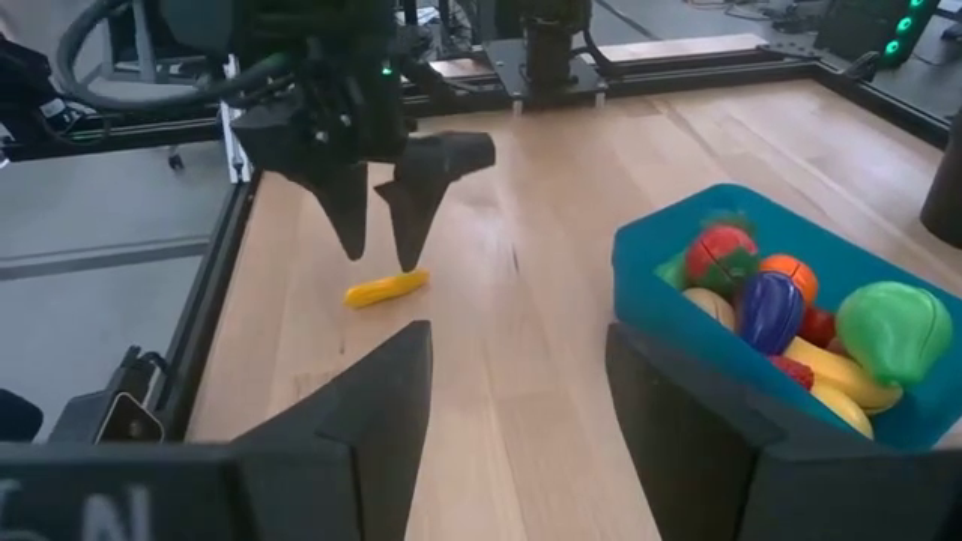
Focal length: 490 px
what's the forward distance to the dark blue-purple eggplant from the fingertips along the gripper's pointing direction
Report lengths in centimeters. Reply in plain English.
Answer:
16.1 centimetres.
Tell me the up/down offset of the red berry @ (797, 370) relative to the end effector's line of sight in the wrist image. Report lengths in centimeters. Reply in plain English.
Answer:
Nudge it 8.9 centimetres down.
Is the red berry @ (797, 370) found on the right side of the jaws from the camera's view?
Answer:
yep
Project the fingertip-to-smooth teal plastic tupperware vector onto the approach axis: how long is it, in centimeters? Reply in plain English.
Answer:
19.2 centimetres along the approach axis.
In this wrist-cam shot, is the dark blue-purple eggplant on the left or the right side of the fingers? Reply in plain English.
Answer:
The dark blue-purple eggplant? right.
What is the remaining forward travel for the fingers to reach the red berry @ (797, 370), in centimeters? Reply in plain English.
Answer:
13.2 centimetres ahead.
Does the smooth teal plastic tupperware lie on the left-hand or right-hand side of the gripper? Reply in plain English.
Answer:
Right, judging by the image.
